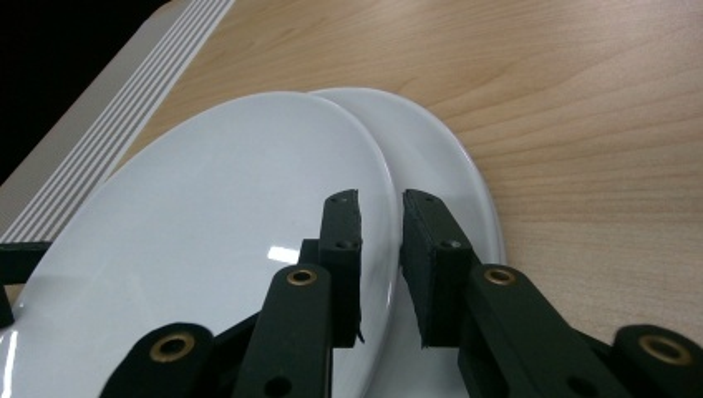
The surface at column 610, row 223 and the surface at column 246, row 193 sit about 15.7 cm from each other.
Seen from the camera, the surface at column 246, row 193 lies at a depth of 18.9 cm.
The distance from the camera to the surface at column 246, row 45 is 34.5 cm.
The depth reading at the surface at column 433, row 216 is 8.5 cm.
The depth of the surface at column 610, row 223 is 11.2 cm.
